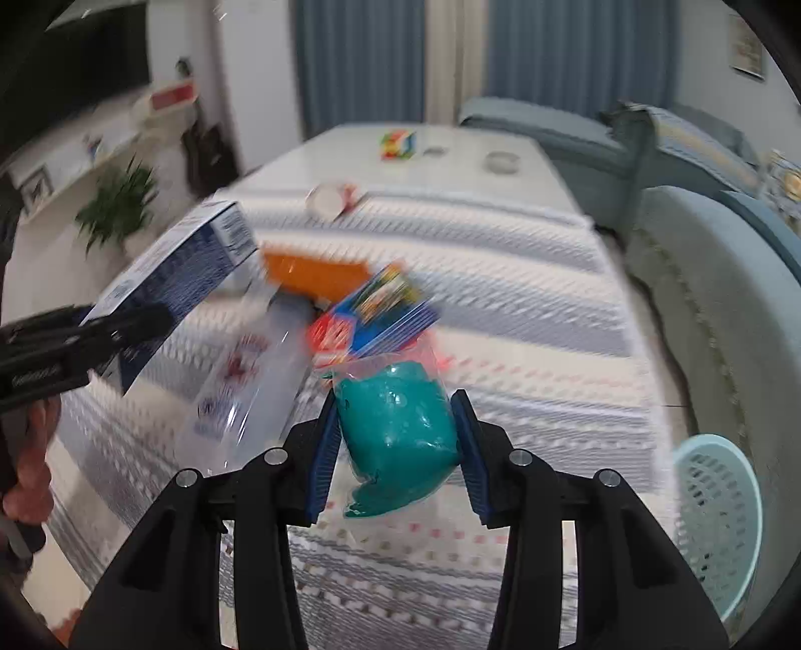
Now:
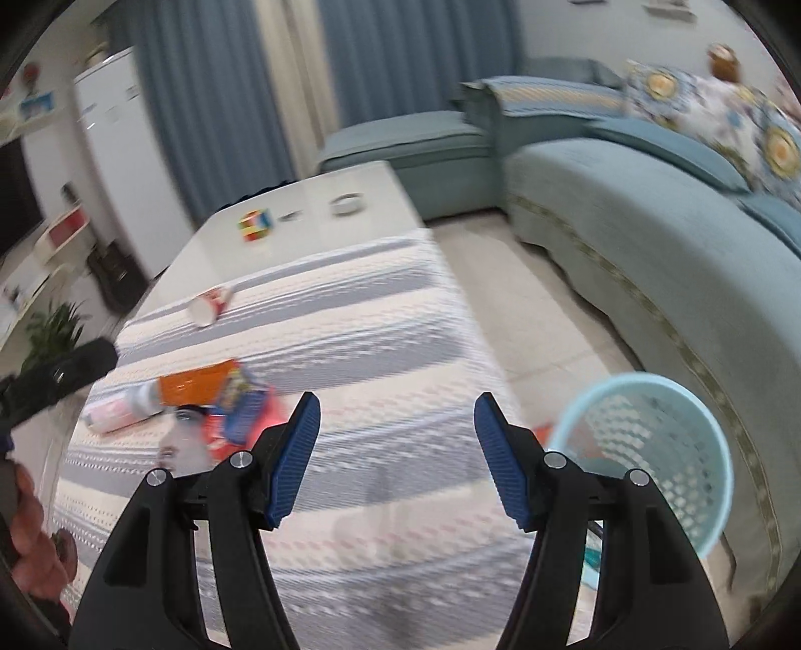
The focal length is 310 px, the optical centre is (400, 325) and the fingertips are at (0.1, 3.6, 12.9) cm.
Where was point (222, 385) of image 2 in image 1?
[365, 282]
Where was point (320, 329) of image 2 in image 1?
[471, 270]
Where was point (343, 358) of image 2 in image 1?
[499, 310]
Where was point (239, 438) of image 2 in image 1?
[367, 357]
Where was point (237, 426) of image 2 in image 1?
[374, 339]
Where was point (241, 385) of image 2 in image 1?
[400, 291]
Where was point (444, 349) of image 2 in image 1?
[609, 342]
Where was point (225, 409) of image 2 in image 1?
[359, 314]
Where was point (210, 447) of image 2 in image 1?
[318, 355]
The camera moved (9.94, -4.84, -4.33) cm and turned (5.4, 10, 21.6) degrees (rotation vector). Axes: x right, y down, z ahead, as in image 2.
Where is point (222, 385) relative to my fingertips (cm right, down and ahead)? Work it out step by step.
Match in image 1: (365, 282)
Lens distortion: too large to triangulate
Depth ≈ 25.8 cm
Right of the camera ≈ -17.1 cm
Down from the camera ≈ 5.9 cm
From the fingertips = (right, down, depth) − fingertips = (-17.1, 5.9, 25.8) − (0.1, 3.6, 12.9) = (-17.2, 2.3, 12.9) cm
Would the fingertips close on that exact spot? no
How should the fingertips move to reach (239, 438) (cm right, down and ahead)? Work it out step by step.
Match in image 1: (367, 357)
Lens distortion: too large to triangulate
Depth ≈ 23.7 cm
Right of the camera ≈ -14.4 cm
Down from the camera ≈ 10.2 cm
From the fingertips = (right, down, depth) − fingertips = (-14.4, 10.2, 23.7) − (0.1, 3.6, 12.9) = (-14.5, 6.6, 10.8) cm
Would the fingertips close on that exact spot? no
